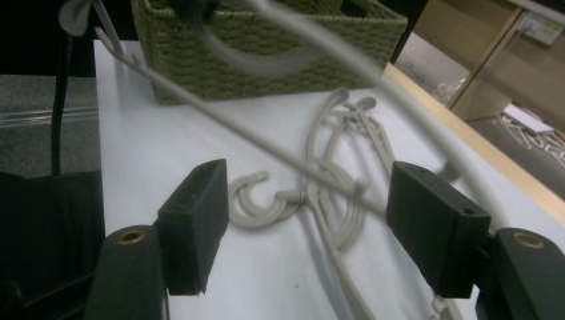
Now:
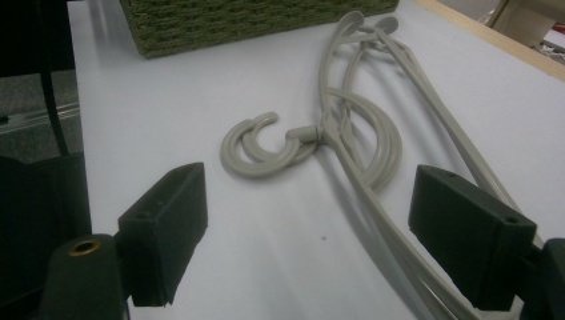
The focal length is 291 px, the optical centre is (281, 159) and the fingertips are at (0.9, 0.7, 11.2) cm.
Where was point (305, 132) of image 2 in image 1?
[291, 195]
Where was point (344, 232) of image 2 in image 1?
[313, 284]
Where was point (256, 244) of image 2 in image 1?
[243, 285]
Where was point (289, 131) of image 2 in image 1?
[279, 192]
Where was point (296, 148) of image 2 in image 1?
[283, 208]
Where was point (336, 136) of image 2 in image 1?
[315, 200]
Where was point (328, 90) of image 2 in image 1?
[313, 158]
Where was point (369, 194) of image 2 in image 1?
[336, 254]
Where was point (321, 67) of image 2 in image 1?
[310, 135]
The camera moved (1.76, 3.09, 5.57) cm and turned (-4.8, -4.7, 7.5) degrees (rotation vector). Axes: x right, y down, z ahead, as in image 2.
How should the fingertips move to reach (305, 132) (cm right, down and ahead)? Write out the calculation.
Same point in image 1: (291, 195)
Lens distortion: small
Corrected for the turn = (291, 195) rotated by (4.8, 4.7, -7.5) degrees = (318, 167)
Parallax in y = 167 − 132 = 35 px
Pixels from centre = 167 − 159 = 8 px
Depth = (focal length × move down − pixels from centre × move ahead) / parallax = (291 × 3.09 − 8 × 5.57) / 35 = (899.19 − 44.56) / 35 = 854.63 / 35 = 24.4 cm
Right of the camera = (x − centre x) × depth / focal length = (305 − 281) × 24.4 / 291 = 2.0 cm
Down from the camera = (y − centre y) × depth / focal length = (132 − 159) × 24.4 / 291 = -2.3 cm
From the fingertips = (right, down, depth) − fingertips = (2.0, -2.3, 24.4) − (0.9, 0.7, 11.2) = (1.1, -3.0, 13.2) cm
Between the fingers? no
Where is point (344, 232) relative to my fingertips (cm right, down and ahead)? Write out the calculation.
Same point in image 1: (313, 284)
Lens distortion: small
Corrected for the turn = (313, 284) rotated by (4.8, 4.7, -7.5) degrees = (350, 251)
Parallax in y = 251 − 232 = 19 px
Pixels from centre = 251 − 159 = 92 px
Depth = (focal length × move down − pixels from centre × move ahead) / parallax = (291 × 3.09 − 92 × 5.57) / 19 = (899.19 − 512.44) / 19 = 386.75 / 19 = 20.4 cm
Right of the camera = (x − centre x) × depth / focal length = (344 − 281) × 20.4 / 291 = 4.4 cm
Down from the camera = (y − centre y) × depth / focal length = (232 − 159) × 20.4 / 291 = 5.1 cm
From the fingertips = (right, down, depth) − fingertips = (4.4, 5.1, 20.4) − (0.9, 0.7, 11.2) = (3.5, 4.4, 9.2) cm
Between the fingers? no
